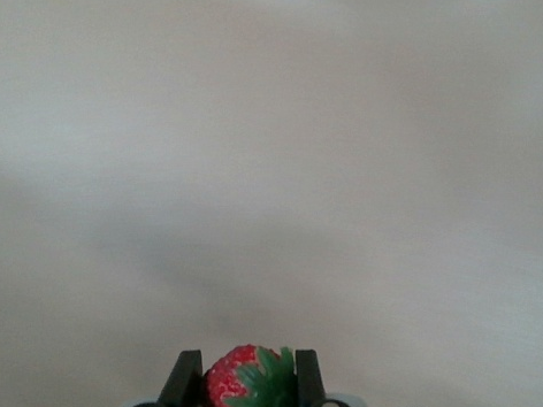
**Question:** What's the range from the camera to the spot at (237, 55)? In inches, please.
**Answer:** 11.7 in.

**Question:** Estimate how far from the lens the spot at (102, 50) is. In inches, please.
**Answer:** 12.6 in.

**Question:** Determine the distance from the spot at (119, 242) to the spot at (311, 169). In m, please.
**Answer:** 0.135 m.

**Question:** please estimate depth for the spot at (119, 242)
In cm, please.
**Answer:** 29.5 cm.

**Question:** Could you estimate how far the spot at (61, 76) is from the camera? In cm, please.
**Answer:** 32.5 cm.

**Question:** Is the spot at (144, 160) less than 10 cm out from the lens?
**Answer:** No.

